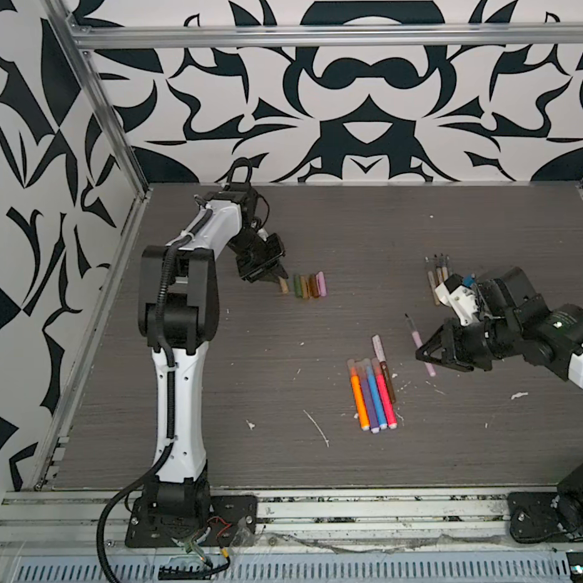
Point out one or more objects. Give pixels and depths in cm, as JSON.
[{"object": "aluminium frame crossbar", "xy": [286, 35], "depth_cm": 97.2}, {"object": "white slotted cable duct", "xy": [490, 568], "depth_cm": 71.3}]
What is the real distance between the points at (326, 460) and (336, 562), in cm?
14.8
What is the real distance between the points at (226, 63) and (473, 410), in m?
0.858
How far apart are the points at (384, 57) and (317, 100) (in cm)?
17.9
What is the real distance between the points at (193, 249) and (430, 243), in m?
0.644
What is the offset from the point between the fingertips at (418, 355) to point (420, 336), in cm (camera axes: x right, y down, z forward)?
0.5, -2.8, 1.4
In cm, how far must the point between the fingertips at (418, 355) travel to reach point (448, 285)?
12.5
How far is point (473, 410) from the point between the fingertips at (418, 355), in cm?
19.5
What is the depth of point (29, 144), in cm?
83.8
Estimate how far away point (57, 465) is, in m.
0.829
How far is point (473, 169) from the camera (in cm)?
124.6
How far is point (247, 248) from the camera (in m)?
0.900
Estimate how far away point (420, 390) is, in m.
0.897
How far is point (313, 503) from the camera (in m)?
0.780
